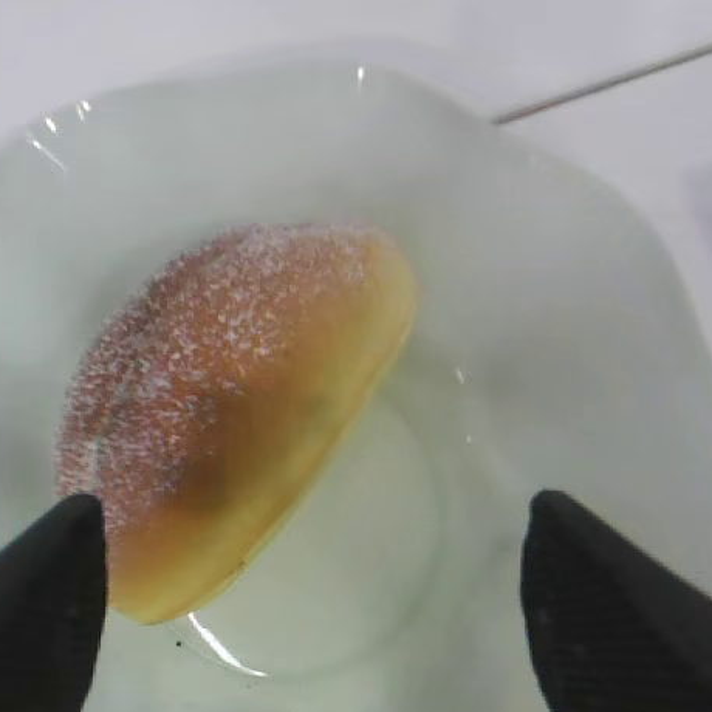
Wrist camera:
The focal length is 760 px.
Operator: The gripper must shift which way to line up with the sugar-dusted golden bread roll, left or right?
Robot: left
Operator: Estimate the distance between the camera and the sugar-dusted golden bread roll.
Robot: 16.5 cm
